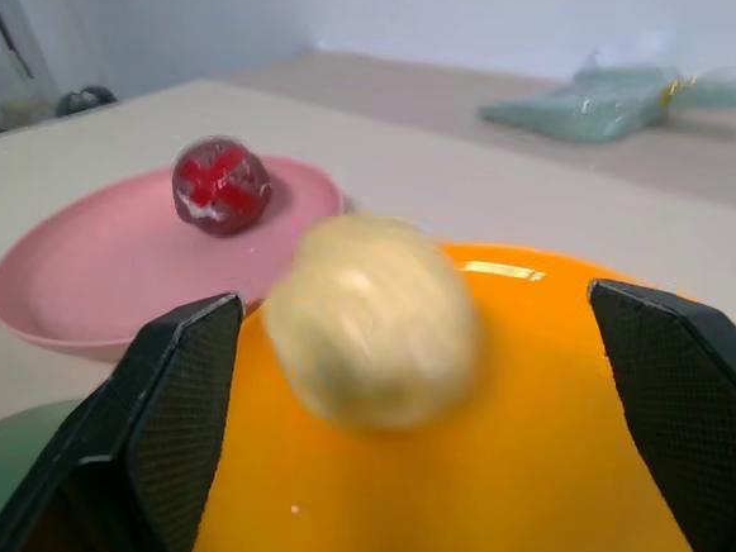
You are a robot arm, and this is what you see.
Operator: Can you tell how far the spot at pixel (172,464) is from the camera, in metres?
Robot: 0.066 metres
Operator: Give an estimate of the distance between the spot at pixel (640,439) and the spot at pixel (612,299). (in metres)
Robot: 0.025 metres
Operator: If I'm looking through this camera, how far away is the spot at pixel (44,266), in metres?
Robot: 0.301 metres
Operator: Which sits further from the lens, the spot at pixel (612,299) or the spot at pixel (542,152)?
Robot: The spot at pixel (542,152)
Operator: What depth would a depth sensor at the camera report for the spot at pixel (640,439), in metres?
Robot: 0.084 metres
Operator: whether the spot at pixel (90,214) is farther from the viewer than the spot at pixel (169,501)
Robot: Yes
